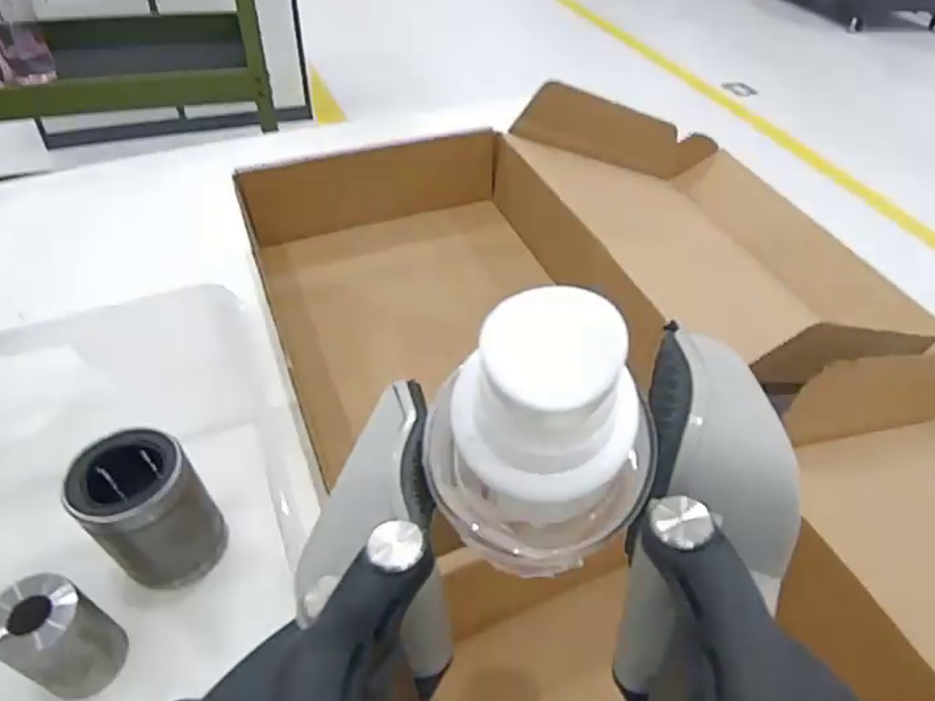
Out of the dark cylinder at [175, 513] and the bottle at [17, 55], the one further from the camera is the bottle.
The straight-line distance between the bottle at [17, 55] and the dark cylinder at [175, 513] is 1235 millimeters.
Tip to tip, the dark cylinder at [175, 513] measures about 82 millimeters.
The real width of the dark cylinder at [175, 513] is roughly 52 millimeters.
